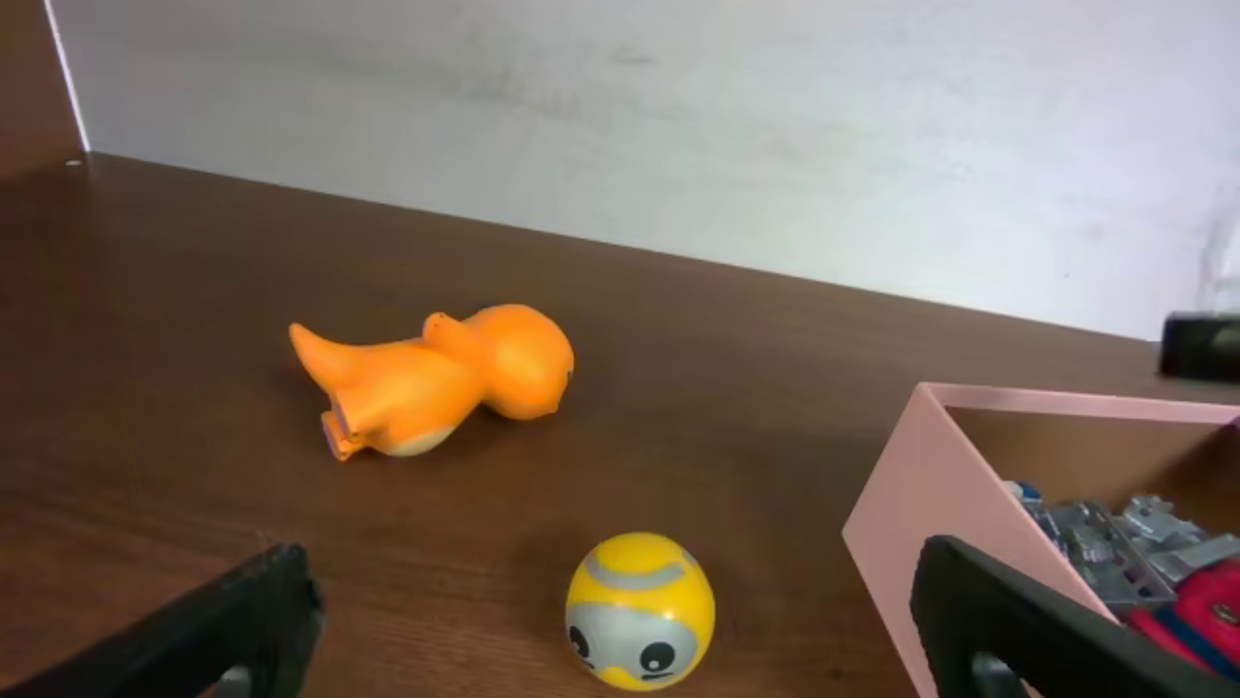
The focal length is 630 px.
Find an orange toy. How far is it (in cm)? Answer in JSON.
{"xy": [407, 386], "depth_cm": 30.6}
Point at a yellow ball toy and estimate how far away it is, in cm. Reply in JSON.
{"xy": [640, 621], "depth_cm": 22.5}
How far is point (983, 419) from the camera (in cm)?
28.6
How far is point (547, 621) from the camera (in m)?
0.269
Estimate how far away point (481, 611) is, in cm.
26.7
